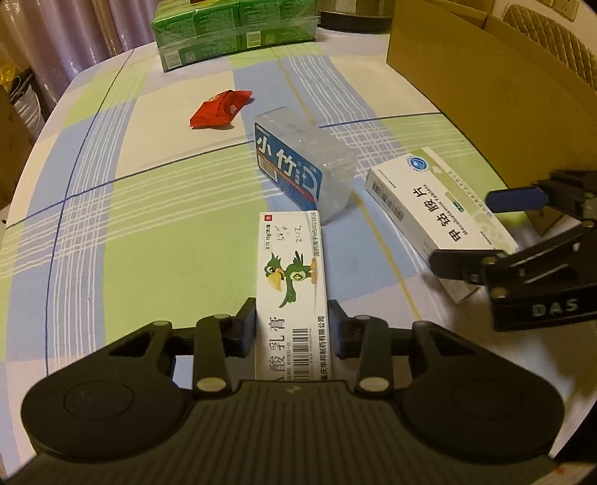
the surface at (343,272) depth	19 centimeters
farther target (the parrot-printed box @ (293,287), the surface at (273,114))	The surface at (273,114)
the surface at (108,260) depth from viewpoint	19 centimeters
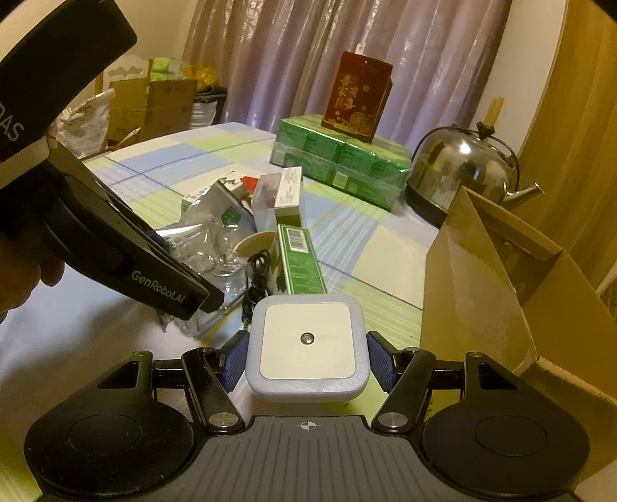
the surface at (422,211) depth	56 centimeters
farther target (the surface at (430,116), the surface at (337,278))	The surface at (430,116)
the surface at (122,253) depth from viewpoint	8 centimeters
